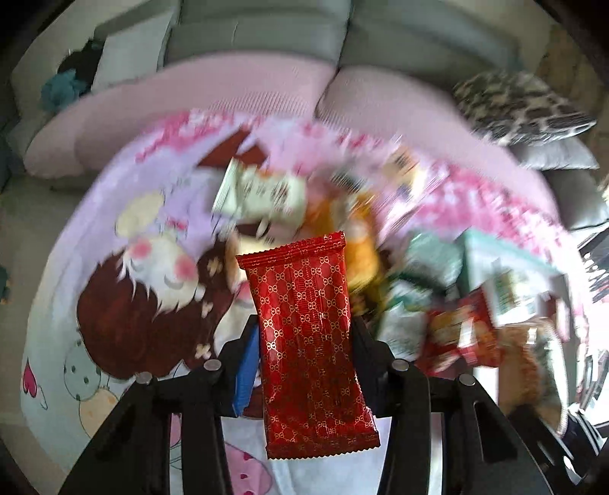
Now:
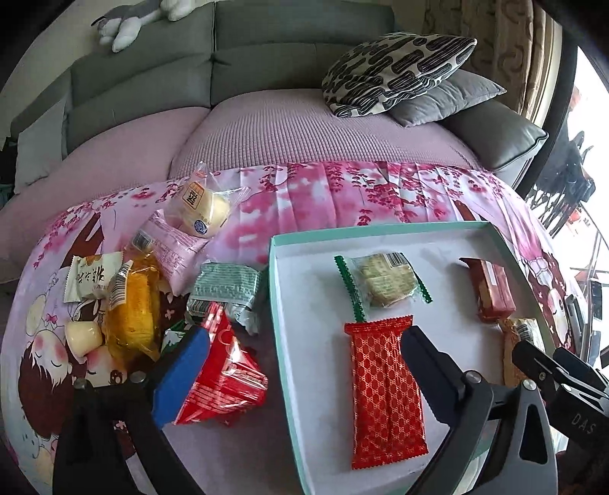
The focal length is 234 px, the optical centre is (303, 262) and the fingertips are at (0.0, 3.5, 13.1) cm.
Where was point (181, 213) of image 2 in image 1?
[376, 170]
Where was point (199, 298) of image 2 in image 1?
[419, 261]
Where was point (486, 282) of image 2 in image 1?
[556, 315]
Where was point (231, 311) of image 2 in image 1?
[443, 279]
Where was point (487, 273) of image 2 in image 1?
[558, 309]
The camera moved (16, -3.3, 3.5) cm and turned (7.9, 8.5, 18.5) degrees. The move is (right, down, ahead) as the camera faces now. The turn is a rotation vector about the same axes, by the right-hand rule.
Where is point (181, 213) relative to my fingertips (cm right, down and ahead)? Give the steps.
Match in image 1: (376, 170)
Lens distortion: too large to triangulate
Depth ~ 23.0 cm
Right of the camera ~ -13.5 cm
Down from the camera ~ -5.3 cm
From the fingertips = (right, down, depth) - fingertips = (-13.5, -5.3, 23.0) - (0.0, 3.5, 13.1) = (-13.5, -8.8, 9.9) cm
Is that point where the fingertips would close? no
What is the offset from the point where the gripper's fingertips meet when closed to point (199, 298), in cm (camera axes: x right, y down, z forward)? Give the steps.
Match in image 1: (419, 261)
Lens distortion: too large to triangulate
Depth ~ 17.9 cm
Right of the camera ~ -8.6 cm
Down from the camera ~ 3.0 cm
From the fingertips = (right, down, depth) - fingertips = (-8.6, 3.0, 17.9) - (0.0, 3.5, 13.1) = (-8.6, -0.5, 4.8) cm
Is that point where the fingertips would close? no
